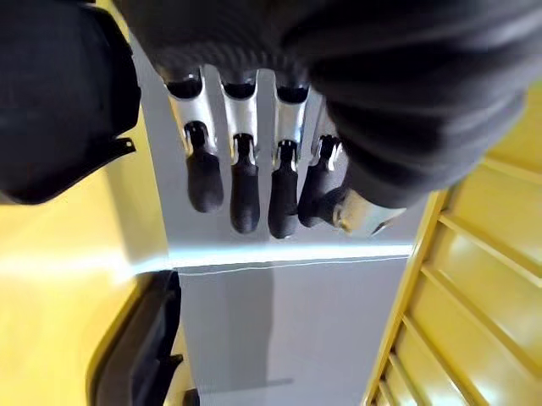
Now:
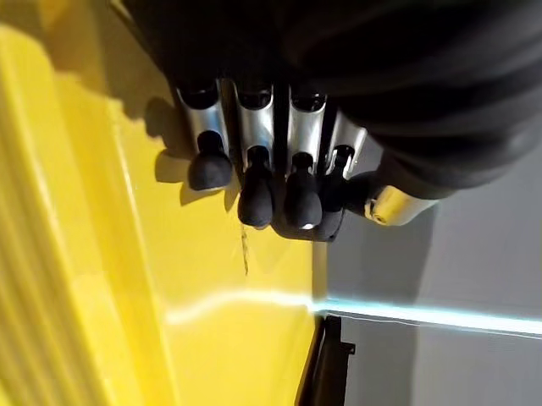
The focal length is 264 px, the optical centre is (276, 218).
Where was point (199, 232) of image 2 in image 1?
out of view
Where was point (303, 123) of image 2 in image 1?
moved
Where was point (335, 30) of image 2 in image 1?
on the gripper
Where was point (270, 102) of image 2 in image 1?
moved
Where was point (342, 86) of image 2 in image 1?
on the gripper
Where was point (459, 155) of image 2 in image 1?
on the gripper
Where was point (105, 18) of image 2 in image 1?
out of view
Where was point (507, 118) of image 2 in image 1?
on the gripper
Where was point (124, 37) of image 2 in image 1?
out of view
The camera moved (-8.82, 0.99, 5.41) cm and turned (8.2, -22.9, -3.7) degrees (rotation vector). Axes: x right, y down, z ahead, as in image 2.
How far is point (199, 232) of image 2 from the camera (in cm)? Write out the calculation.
In image 1: out of view, so can't triangulate
Depth: about 12.8 cm
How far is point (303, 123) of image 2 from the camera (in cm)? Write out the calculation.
In image 1: it moved, so can't triangulate
Depth: about 10.3 cm
